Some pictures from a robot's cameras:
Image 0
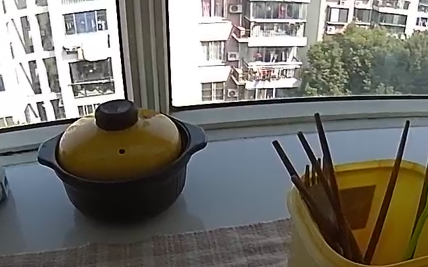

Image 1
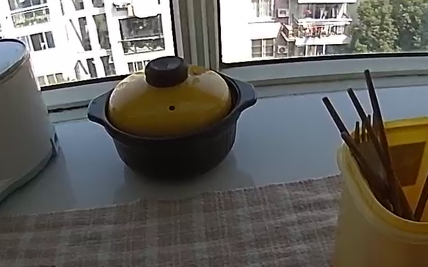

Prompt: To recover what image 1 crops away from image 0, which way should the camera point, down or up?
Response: Up

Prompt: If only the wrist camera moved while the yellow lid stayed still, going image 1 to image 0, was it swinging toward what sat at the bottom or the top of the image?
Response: The top

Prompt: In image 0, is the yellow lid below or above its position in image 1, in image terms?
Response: Below

